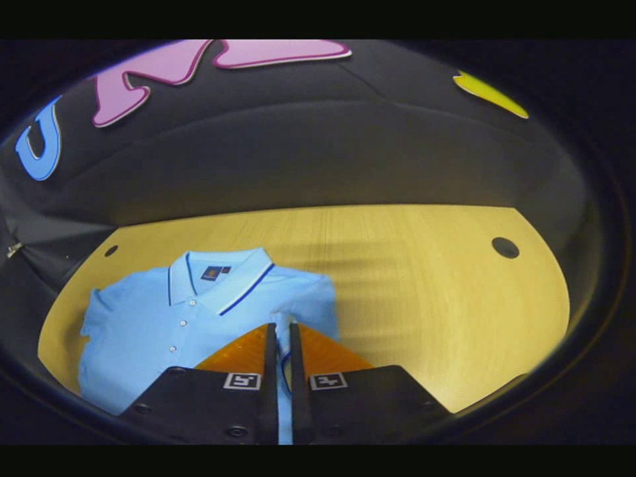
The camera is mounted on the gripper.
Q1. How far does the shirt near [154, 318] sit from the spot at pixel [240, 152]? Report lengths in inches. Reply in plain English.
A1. Measured point to point, the spot at pixel [240, 152] and the shirt near [154, 318] are 12.7 inches apart.

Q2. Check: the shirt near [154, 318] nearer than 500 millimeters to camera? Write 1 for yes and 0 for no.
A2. 1

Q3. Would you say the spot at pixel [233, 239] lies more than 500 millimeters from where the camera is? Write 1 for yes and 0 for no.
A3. 0

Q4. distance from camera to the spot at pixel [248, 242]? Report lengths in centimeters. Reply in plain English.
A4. The z-distance from the camera to the spot at pixel [248, 242] is 33.3 centimeters.

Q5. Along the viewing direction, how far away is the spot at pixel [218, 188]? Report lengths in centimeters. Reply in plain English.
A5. In this image, the depth of the spot at pixel [218, 188] is roughly 33.2 centimeters.

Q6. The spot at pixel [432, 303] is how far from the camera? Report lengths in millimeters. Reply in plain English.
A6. The distance from the camera to the spot at pixel [432, 303] is 214 millimeters.

